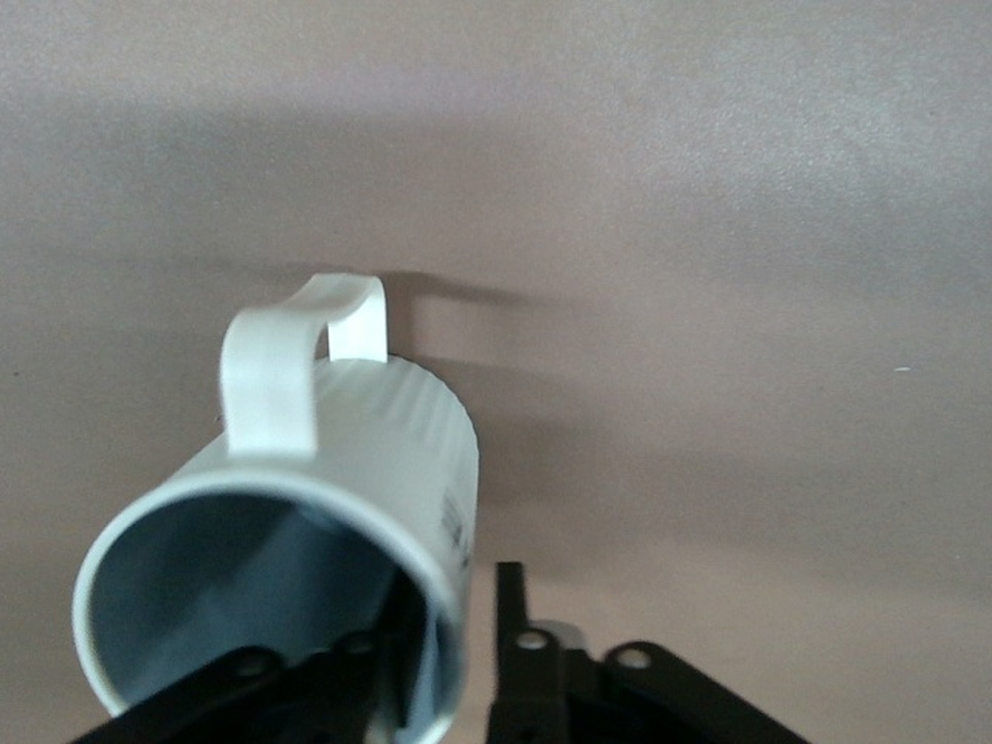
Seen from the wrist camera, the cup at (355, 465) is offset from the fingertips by 2.2 centimeters to the left.
